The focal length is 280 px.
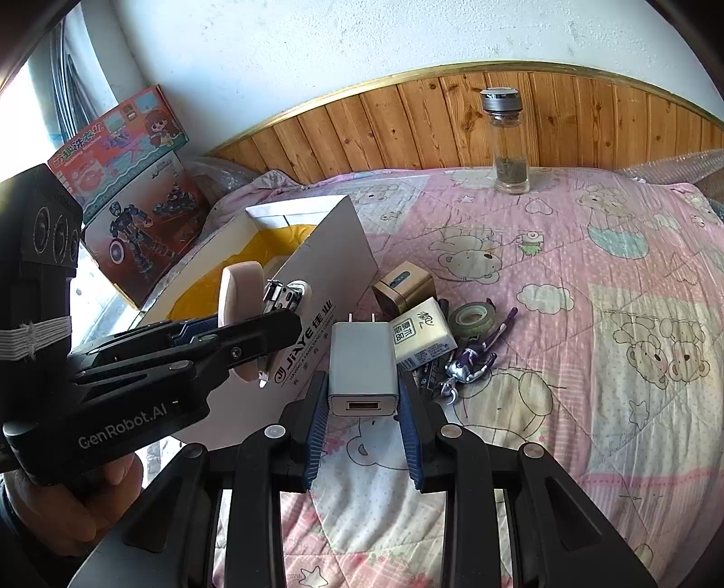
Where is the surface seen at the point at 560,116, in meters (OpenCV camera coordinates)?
(0.388, -0.370, 0.340)

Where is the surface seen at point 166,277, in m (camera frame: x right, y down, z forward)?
(-0.585, -0.087, 0.682)

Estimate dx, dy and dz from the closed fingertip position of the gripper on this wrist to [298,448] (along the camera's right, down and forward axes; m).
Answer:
(-0.020, 0.006, -0.056)

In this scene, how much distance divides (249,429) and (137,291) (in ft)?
2.400

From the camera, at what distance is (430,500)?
0.582 ft

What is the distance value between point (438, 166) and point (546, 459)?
0.633 meters

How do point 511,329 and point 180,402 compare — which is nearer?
point 180,402

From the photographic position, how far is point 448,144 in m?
0.508

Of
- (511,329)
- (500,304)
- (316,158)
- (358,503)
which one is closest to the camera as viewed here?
(358,503)

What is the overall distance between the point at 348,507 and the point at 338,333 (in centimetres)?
17.1

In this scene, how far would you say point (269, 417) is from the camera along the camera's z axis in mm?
254

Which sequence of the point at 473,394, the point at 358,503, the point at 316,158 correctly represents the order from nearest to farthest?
the point at 358,503, the point at 473,394, the point at 316,158

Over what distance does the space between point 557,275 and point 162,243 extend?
99.8cm

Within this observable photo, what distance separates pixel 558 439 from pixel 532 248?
24.8 centimetres

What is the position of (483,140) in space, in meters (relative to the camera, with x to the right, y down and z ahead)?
(0.255, -0.346, 0.466)

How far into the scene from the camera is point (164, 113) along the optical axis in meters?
0.607

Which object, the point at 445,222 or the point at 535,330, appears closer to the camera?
the point at 535,330

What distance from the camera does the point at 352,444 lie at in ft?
0.768

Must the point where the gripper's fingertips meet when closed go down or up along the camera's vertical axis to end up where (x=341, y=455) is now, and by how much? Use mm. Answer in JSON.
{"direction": "down", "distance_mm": 100}

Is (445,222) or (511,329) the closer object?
(511,329)

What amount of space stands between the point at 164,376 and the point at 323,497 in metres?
0.206

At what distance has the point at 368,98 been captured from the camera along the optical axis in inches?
19.04

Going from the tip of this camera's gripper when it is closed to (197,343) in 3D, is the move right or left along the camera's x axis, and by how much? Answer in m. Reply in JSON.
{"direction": "left", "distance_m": 0.063}

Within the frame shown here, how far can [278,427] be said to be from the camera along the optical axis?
80 millimetres

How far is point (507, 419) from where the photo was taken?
20.0 cm

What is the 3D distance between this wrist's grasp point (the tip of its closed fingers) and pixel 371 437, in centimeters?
13.3

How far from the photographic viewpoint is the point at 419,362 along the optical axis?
0.813 feet
